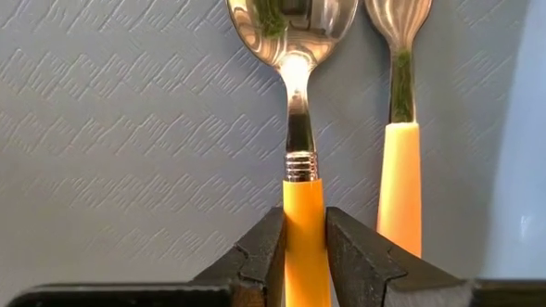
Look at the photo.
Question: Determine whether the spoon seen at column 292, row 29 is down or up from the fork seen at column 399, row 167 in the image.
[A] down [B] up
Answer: [B] up

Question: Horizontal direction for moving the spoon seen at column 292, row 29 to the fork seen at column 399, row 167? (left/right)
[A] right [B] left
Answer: [A] right

